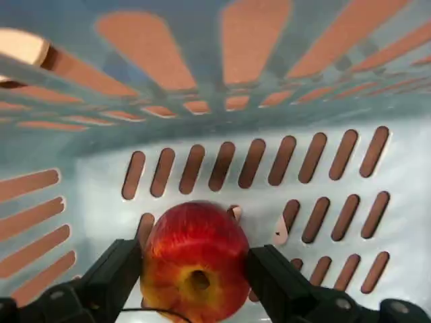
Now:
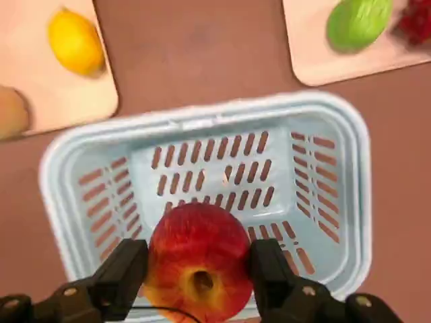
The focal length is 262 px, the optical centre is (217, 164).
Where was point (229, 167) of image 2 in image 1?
[296, 202]
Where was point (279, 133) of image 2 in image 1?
[415, 133]
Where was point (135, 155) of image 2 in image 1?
[84, 166]
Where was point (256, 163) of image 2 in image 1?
[357, 197]
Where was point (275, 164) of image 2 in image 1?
[399, 202]
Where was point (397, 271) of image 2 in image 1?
out of view
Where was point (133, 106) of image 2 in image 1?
hidden
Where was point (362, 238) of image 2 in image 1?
out of view
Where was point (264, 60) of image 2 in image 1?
out of view
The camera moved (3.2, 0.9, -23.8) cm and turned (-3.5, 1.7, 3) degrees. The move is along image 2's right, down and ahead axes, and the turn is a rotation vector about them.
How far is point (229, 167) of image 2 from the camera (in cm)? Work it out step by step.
Match in image 1: (296, 202)
Lens distortion: small
Corrected for the turn = (296, 202) rotated by (3.5, -1.7, -3) degrees = (289, 182)
Parallax in x = 289 - 229 = 60 px
Pixels from centre = 289 - 217 = 72 px
Depth = (focal length × move right - pixels from centre × move ahead) / parallax = (262 × 3.2 - 72 × (-23.8)) / 60 = (838.4 - (-1713.6)) / 60 = 2552 / 60 = 42.5 cm
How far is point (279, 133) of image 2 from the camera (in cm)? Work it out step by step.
Match in image 1: (415, 133)
Lens distortion: small
Corrected for the turn = (415, 133) rotated by (3.5, -1.7, -3) degrees = (403, 107)
Parallax in x = 403 - 279 = 124 px
Pixels from centre = 403 - 217 = 186 px
Depth = (focal length × move right - pixels from centre × move ahead) / parallax = (262 × 3.2 - 186 × (-23.8)) / 124 = (838.4 - (-4426.8)) / 124 = 5265.2 / 124 = 42.5 cm
